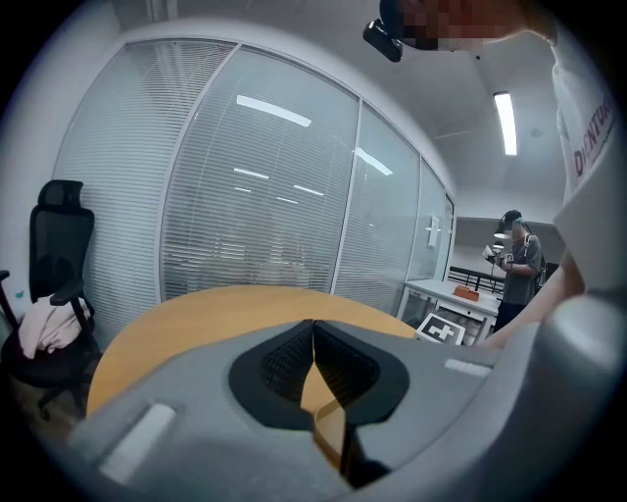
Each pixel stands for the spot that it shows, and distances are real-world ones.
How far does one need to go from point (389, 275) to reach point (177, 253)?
1732 mm

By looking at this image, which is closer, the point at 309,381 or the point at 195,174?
the point at 309,381

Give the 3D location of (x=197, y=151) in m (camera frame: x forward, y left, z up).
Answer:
(0.583, 0.621, 0.520)

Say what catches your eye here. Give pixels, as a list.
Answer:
- person (517, 259)
- white desk (457, 298)

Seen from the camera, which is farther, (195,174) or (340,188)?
(340,188)

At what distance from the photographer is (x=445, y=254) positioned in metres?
2.47

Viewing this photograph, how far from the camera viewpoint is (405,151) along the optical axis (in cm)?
135.4

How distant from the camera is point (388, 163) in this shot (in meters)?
1.23

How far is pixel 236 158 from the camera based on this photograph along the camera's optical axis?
688mm

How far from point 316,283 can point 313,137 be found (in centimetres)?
102.2

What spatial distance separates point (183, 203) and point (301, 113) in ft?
3.05

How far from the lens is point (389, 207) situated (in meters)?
1.29

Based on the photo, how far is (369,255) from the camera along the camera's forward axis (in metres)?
1.24

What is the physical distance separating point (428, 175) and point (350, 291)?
2033 millimetres

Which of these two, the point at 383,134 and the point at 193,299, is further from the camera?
the point at 383,134

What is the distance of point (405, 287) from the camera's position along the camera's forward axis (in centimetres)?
156.3

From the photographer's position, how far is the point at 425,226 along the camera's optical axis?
173.8 cm

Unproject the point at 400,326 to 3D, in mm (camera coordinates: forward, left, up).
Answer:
(549, -379, -340)
